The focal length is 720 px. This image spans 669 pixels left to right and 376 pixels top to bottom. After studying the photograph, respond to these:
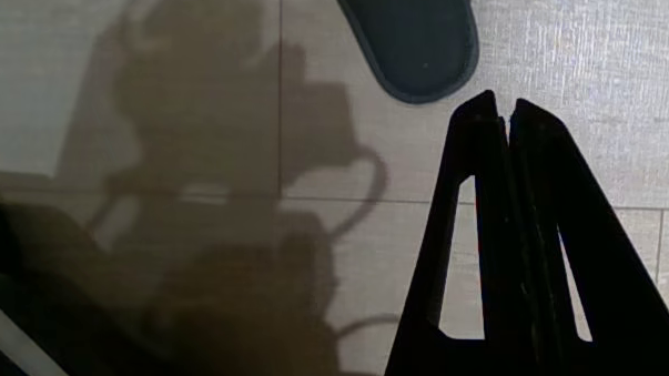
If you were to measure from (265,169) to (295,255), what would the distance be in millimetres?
69

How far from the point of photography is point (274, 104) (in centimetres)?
52.9

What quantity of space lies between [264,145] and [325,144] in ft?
0.146

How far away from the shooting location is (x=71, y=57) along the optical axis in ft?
1.774

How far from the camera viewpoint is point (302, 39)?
51.6 cm

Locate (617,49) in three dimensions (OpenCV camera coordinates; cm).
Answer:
(20.3, -10.1, 48.8)

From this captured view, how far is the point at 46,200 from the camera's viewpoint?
56.5 centimetres

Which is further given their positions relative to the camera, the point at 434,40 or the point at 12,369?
the point at 434,40

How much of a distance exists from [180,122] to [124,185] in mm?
63

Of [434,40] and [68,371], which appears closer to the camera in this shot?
[68,371]

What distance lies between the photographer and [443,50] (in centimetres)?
48.2

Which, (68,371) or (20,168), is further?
(20,168)

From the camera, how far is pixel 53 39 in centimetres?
54.0

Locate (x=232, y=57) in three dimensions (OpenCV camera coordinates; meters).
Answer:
(-0.072, -0.095, 0.526)

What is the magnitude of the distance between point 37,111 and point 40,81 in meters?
0.022

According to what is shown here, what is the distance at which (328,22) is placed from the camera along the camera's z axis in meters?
0.511

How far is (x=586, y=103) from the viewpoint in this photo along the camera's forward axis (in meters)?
0.500

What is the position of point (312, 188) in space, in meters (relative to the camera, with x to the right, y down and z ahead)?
(-0.015, -0.001, 0.538)

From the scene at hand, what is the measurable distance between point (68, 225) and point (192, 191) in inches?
3.79

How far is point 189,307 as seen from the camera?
1.867 ft
